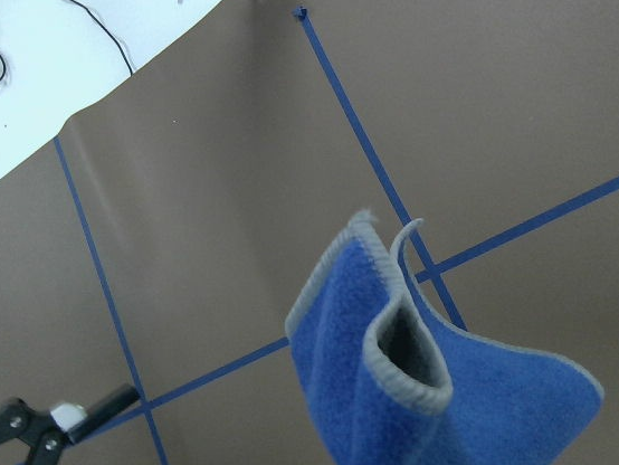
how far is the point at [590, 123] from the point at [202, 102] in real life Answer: Around 0.427 metres.
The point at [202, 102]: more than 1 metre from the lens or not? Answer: Nope.
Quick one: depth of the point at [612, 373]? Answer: The depth is 0.445 metres.
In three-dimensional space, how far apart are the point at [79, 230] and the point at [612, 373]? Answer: Somewhere around 0.650 metres.
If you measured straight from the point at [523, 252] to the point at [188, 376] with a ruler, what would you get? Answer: My estimate is 0.408 metres.
